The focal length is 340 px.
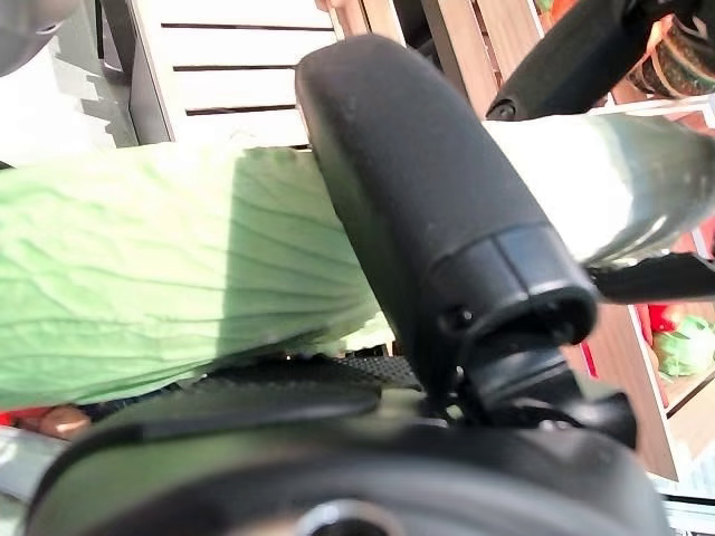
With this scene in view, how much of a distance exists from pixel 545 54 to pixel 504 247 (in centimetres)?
13.5

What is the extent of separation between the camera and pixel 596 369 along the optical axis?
39.1cm

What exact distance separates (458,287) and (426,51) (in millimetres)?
565

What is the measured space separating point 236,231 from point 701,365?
26.46 inches

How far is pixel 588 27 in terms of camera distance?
13.3cm

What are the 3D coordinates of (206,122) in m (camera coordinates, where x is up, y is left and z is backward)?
(0.205, 0.213, -0.491)

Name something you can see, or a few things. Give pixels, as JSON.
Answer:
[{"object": "green leaves", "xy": [168, 269]}]

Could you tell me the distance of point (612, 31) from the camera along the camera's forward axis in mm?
128

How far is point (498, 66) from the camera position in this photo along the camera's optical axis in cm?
41.9

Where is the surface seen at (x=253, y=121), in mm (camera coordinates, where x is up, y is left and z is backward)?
(218, 154, -520)

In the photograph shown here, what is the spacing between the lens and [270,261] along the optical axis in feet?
0.315

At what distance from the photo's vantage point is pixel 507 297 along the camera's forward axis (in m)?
0.052

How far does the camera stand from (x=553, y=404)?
58mm

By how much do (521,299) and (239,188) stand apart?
7.6 cm

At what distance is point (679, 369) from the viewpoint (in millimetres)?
486
